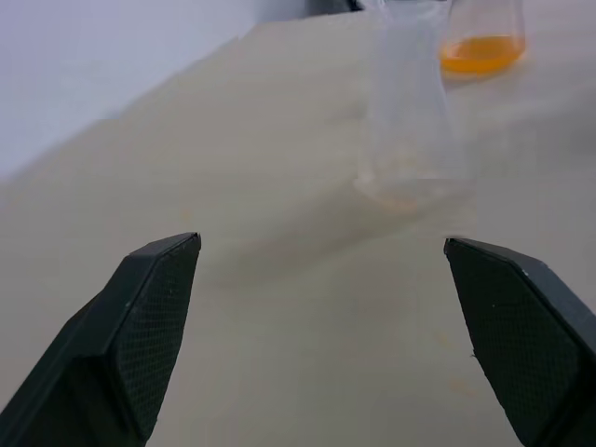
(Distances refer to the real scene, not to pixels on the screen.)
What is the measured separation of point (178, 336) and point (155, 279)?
0.071 feet

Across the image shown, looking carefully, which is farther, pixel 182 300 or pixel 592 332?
pixel 182 300

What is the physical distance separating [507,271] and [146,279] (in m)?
0.070

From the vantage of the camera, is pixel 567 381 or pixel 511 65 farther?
pixel 511 65

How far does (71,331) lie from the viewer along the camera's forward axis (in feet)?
0.192

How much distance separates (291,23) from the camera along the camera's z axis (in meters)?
0.851

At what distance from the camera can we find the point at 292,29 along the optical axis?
0.819 metres

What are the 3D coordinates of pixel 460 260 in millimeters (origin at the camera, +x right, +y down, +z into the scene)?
(42, 9, 94)

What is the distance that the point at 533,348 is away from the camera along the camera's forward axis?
0.215 ft

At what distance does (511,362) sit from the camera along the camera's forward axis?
2.80 inches

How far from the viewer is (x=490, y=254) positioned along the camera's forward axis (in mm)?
80

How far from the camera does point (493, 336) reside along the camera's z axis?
3.06 inches

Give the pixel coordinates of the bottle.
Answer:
[407,122]

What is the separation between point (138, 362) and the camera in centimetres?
6.4

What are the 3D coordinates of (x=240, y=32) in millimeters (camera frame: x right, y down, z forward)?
(-133, -448, 844)

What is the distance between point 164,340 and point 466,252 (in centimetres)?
7.3

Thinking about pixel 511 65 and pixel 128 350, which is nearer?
pixel 128 350

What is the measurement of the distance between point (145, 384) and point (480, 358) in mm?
71
